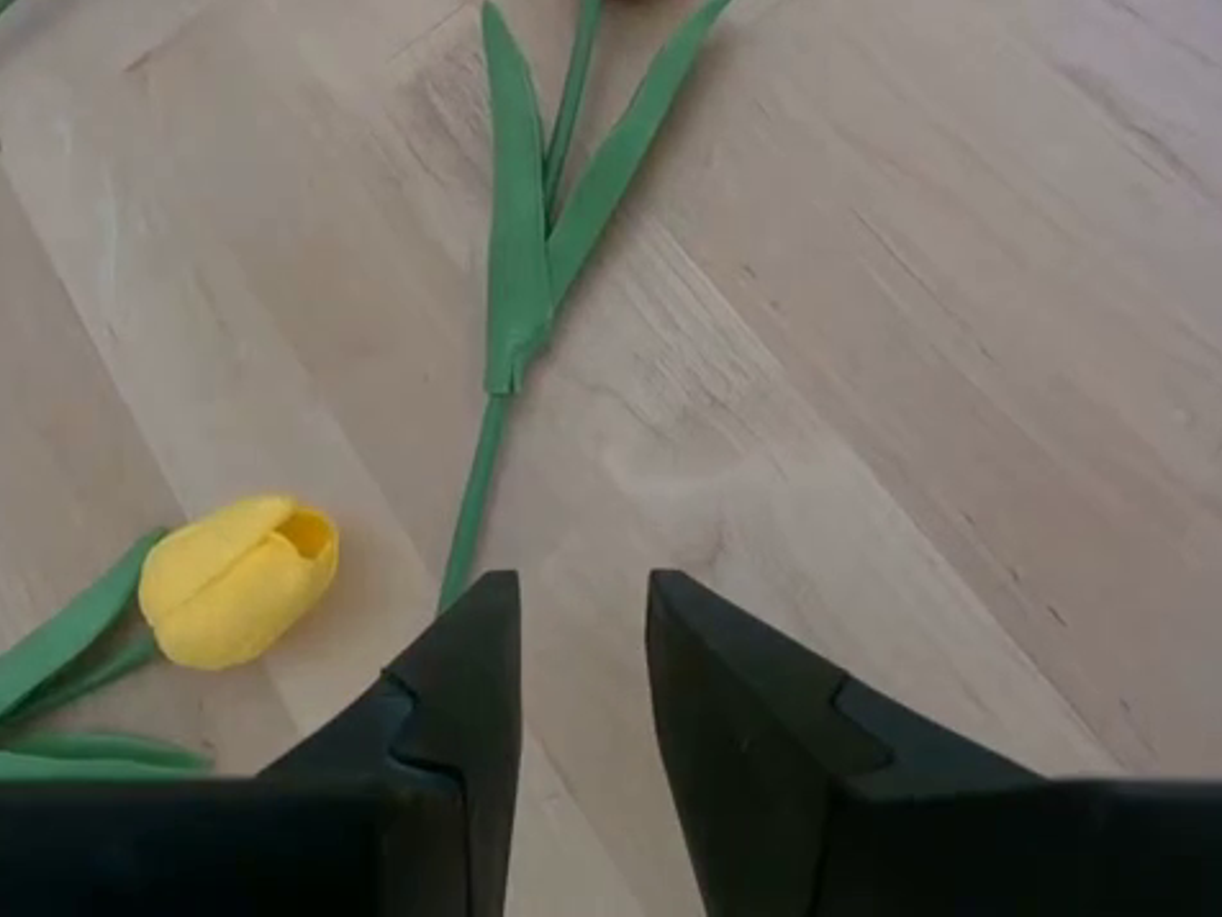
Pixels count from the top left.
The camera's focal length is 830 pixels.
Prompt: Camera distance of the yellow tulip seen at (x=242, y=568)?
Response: 16.9 cm.

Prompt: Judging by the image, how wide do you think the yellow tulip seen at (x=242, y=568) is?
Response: 2.9 cm.

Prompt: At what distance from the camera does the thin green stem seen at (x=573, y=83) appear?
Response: 21.1 cm.

